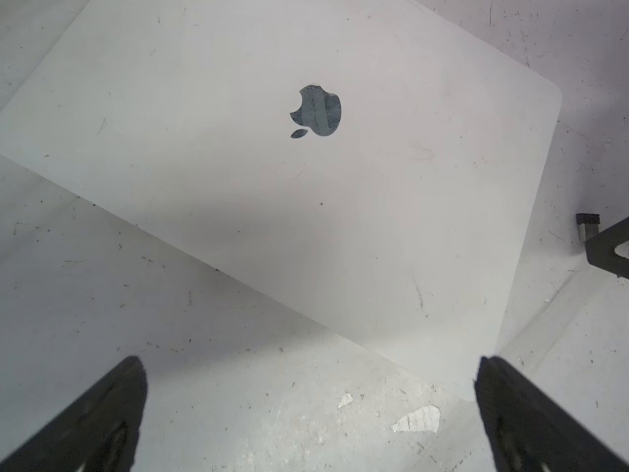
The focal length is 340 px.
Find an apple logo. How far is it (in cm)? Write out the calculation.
Position in the image: (320, 111)
Opposite edges: (301, 101), (340, 121)
Apparent size = √((340 − 301)² + (121 − 101)²) = 44 px
Physical size ≈ 2.7 cm
Depth = focal length × physical size / apparent size = 340 × 2.7 / 44 = 20.9 cm
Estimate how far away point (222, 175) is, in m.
0.191
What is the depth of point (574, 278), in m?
0.228
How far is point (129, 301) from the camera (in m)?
0.182
